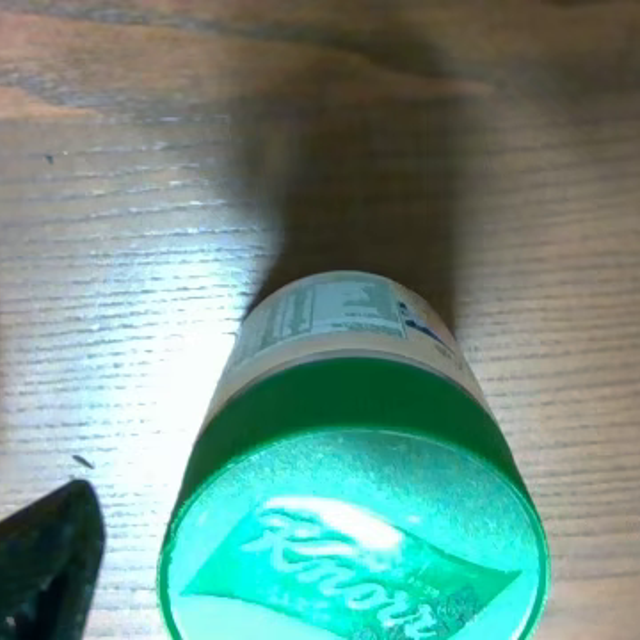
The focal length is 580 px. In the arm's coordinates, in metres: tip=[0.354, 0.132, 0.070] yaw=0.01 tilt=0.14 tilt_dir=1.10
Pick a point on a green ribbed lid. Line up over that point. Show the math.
Green ribbed lid: at (356, 530)
Going straight down, the gripper lands at: (363, 529)
Error right in the picture ~ -0.001 m
Error up in the picture ~ 0.002 m
Picture right, in the arm's axes = (cos(yaw), sin(yaw)) = (cos(0.01), sin(0.01)) = (1.000, 0.010)
Picture up, in the arm's axes = (-sin(yaw), cos(yaw)) = (-0.010, 1.000)
Move = error right * picture right + error up * picture up = -0.001 * (1.000, 0.010) + 0.002 * (-0.010, 1.000) = (-0.001, 0.002) m
Goal = tip + move = (0.354, 0.132) + (-0.001, 0.002) = (0.353, 0.134) m
Length of the move = sqrt((-0.001)**2 + 0.002**2) = 0.002 m
Lined up before the move (within 0.02 m)? 0.002 < 0.02, so yes
